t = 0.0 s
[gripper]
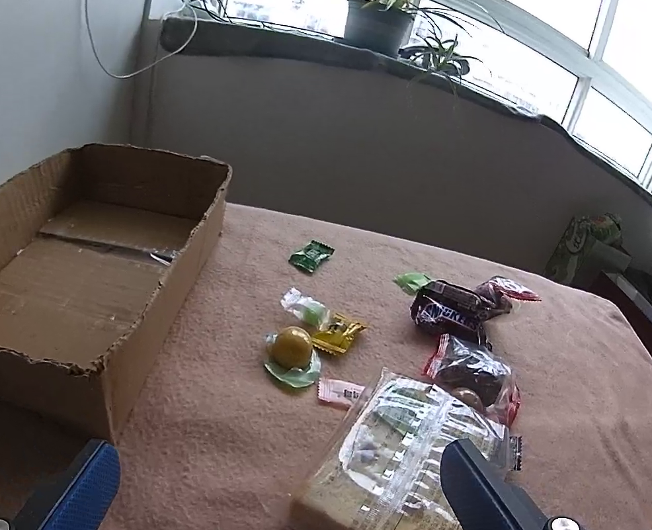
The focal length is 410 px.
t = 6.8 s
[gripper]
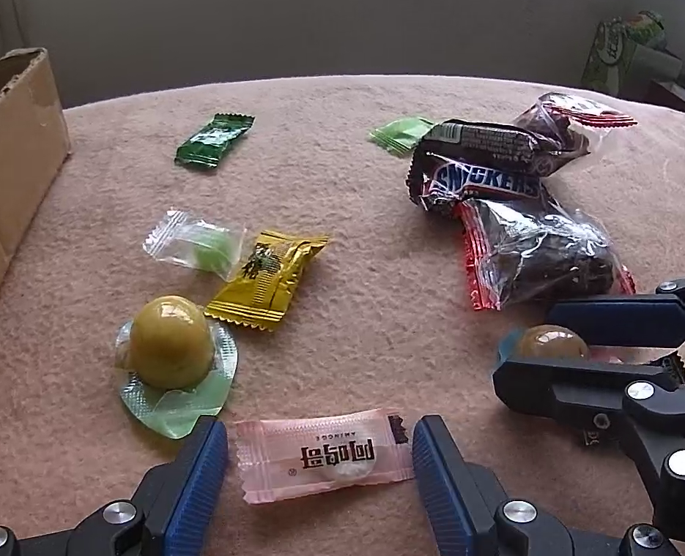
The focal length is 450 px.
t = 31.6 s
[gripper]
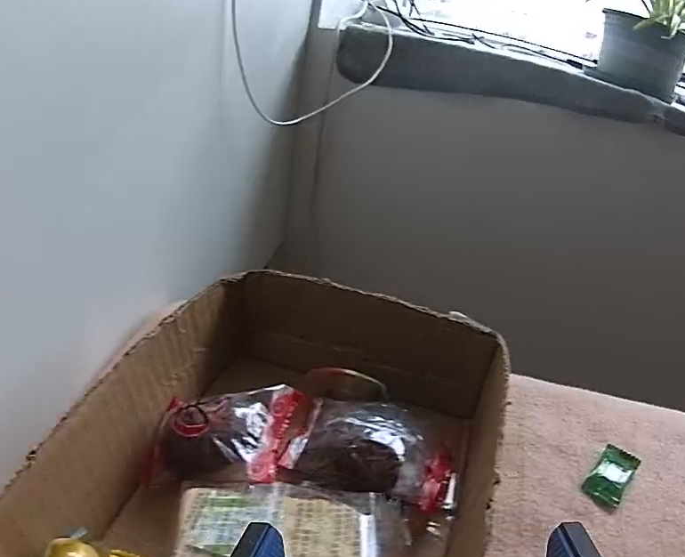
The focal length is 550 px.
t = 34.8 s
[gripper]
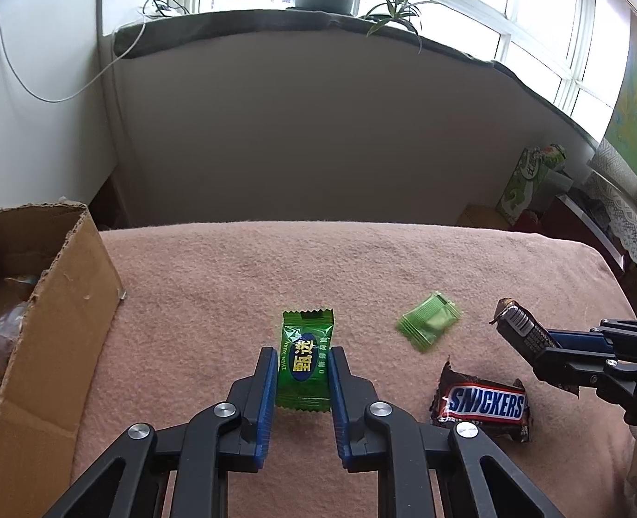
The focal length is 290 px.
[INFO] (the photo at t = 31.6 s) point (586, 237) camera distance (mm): 720
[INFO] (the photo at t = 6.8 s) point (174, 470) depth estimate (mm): 86
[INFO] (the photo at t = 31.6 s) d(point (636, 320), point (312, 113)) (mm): 565
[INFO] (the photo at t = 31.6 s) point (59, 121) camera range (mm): 258
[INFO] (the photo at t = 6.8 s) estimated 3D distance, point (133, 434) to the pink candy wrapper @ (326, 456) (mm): 57
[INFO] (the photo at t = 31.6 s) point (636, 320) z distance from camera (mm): 755
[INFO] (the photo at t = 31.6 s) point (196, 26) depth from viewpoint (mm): 383
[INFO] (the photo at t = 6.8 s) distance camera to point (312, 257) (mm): 171
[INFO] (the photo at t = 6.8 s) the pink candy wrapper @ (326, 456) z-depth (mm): 110
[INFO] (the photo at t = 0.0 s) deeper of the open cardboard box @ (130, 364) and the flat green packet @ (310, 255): flat green packet
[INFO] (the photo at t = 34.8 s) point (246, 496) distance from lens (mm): 86
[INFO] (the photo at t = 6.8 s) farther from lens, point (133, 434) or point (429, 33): point (429, 33)
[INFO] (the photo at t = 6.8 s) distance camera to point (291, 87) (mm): 271
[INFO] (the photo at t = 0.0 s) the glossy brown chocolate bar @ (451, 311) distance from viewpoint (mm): 332
